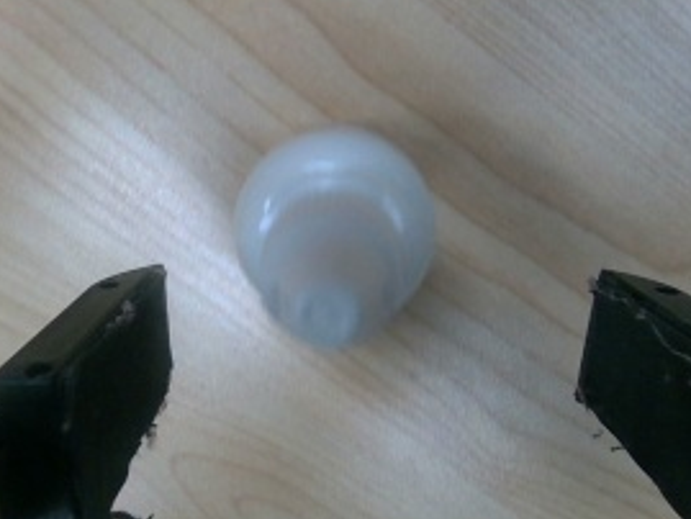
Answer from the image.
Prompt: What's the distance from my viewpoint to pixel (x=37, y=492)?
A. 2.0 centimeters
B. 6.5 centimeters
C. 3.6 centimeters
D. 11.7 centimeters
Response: B

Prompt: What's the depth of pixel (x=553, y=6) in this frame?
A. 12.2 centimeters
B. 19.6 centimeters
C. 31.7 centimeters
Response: A

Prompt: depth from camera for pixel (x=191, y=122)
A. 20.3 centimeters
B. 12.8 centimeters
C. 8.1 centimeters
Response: B

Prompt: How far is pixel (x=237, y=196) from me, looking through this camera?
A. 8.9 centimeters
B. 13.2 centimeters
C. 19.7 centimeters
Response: B

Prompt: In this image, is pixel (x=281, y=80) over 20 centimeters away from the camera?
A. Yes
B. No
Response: B

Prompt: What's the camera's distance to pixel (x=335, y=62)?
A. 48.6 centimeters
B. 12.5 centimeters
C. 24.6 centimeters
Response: B

